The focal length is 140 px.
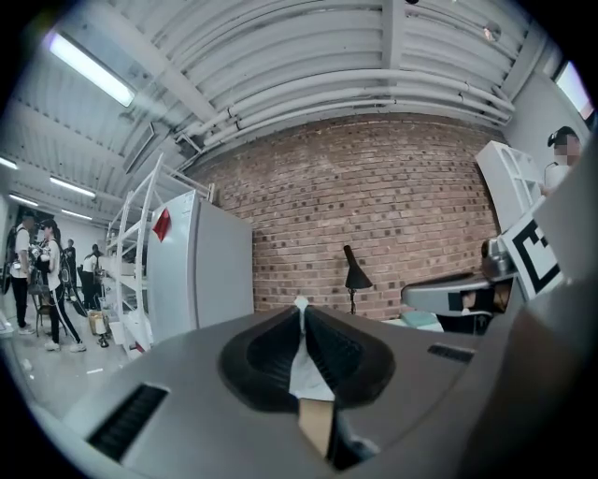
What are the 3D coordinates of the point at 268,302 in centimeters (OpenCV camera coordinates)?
(-24.1, 48.0, 99.6)

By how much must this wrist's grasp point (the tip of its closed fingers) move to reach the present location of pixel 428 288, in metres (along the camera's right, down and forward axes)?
(0.127, -0.001, 0.005)

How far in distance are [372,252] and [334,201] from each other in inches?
17.49

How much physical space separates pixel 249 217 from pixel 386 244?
1.08 m

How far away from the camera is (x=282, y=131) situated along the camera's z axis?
1.26 metres

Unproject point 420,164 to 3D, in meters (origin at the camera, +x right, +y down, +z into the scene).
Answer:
(0.977, -0.613, 0.874)

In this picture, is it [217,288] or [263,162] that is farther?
[263,162]

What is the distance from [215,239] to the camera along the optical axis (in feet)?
2.26

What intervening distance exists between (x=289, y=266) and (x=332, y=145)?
107.9 cm

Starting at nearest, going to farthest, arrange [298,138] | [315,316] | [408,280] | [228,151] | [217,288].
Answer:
[315,316] < [217,288] < [408,280] < [298,138] < [228,151]

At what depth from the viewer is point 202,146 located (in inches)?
50.10

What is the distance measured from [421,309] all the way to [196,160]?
7.769 feet

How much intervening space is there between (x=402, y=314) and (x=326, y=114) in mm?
1829

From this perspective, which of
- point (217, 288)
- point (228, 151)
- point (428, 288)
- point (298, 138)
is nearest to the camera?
point (428, 288)

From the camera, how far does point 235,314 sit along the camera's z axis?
755 millimetres

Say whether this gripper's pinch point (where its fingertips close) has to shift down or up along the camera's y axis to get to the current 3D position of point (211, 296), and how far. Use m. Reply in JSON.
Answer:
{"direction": "down", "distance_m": 0.234}

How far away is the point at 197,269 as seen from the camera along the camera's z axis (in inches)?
22.07

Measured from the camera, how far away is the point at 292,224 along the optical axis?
1055 millimetres

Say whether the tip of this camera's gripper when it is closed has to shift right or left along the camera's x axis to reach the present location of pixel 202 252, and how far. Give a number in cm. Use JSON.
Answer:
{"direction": "left", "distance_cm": 48.2}

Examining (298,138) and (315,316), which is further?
(298,138)

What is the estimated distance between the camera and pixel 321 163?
1083mm

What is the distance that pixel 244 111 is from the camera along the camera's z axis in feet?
3.36

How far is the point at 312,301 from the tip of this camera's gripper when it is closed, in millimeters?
900

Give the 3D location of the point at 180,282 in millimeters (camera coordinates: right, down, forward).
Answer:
(-528, 191, 499)

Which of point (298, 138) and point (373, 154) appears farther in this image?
point (298, 138)

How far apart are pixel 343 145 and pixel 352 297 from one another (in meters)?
1.19

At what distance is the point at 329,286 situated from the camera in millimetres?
914
